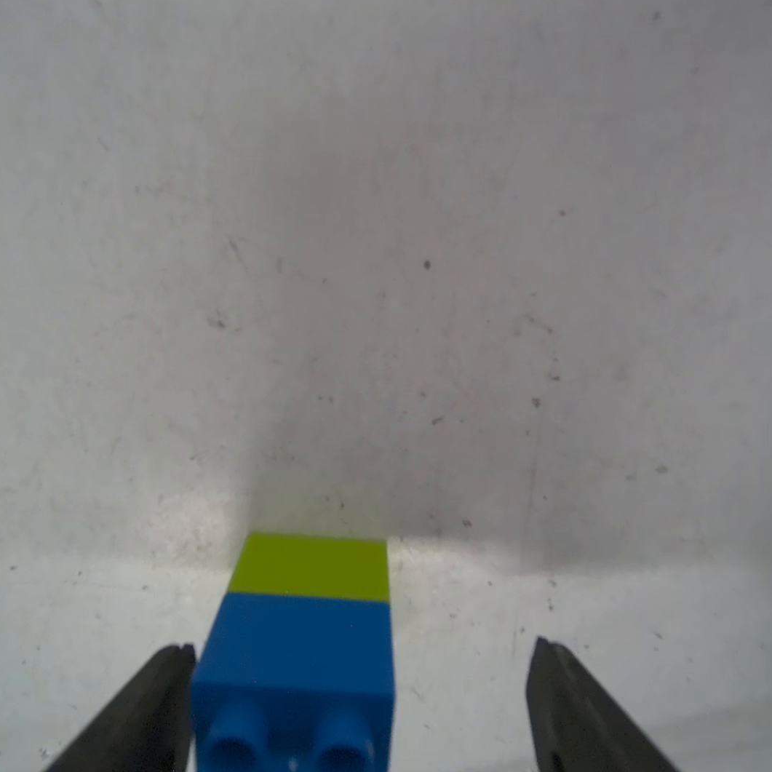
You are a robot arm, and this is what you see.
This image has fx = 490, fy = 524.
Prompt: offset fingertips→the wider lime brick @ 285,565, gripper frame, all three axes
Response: 1.6 cm left, 1.4 cm up and 1.3 cm forward from the fingertips.

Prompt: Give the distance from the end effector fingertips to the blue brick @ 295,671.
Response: Around 2.2 cm to the blue brick @ 295,671.

